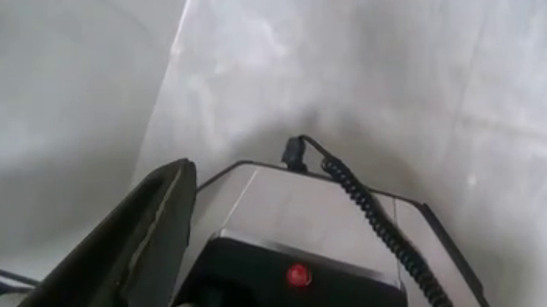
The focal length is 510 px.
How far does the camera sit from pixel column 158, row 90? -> ~102.5 centimeters
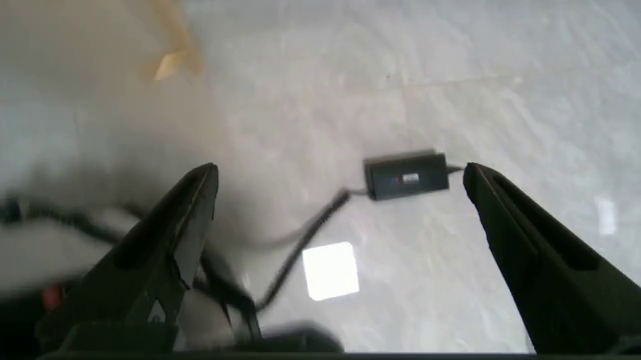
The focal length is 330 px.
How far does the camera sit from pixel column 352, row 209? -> ~79.2 centimeters
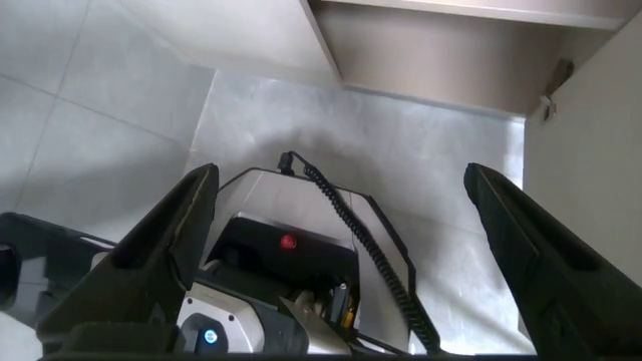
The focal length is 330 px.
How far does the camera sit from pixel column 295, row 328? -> ~37.5 centimeters
